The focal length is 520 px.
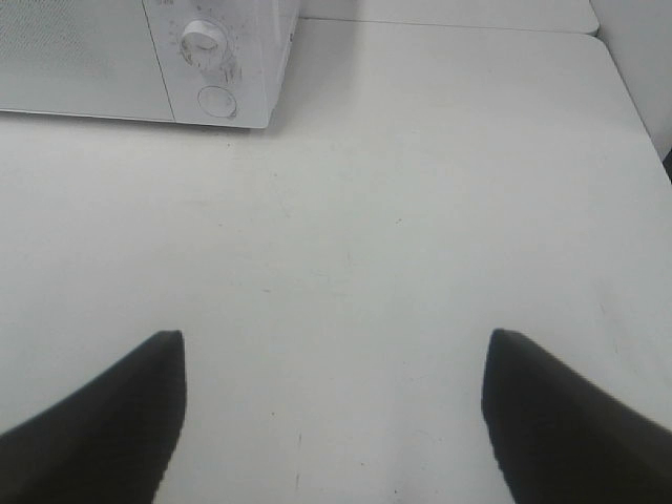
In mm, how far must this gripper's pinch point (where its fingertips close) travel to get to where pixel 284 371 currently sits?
266

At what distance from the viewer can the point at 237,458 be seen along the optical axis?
1.109ft

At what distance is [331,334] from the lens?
394 millimetres

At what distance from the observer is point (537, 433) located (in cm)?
9.6

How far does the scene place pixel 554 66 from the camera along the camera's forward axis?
0.63 meters

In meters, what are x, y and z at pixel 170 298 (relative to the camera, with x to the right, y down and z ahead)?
(-0.129, 0.052, 0.411)

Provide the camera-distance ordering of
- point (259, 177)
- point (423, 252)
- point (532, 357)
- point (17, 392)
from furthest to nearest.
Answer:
point (259, 177), point (423, 252), point (17, 392), point (532, 357)

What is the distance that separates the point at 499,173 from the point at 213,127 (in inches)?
11.44

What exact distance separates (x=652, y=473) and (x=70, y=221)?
47.8 centimetres

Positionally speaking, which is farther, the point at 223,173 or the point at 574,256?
the point at 223,173

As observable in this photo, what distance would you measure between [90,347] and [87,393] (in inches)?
13.00

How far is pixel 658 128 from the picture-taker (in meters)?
0.53

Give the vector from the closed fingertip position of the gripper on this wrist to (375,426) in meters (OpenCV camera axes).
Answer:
(0.026, 0.099, 0.231)

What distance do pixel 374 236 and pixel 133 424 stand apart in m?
0.37

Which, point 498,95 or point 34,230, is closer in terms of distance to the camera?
point 34,230

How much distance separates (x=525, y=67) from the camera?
24.58 inches

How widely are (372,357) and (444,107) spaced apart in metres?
0.31

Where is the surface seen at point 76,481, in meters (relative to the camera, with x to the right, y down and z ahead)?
(-0.035, 0.033, 0.071)

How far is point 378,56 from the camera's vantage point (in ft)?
2.08

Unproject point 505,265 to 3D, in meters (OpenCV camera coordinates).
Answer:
(0.141, 0.028, 0.438)

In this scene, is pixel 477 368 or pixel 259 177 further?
pixel 259 177

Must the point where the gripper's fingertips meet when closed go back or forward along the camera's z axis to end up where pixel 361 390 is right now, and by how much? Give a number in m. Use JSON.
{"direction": "forward", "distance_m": 0.247}

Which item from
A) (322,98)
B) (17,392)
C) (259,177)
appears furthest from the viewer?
(322,98)

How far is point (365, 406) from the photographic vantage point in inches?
14.16

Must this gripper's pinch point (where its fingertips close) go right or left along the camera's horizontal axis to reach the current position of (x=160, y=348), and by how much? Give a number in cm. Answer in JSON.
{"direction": "left", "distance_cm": 3.5}

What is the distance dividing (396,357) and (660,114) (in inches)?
14.99

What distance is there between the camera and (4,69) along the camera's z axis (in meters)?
0.49
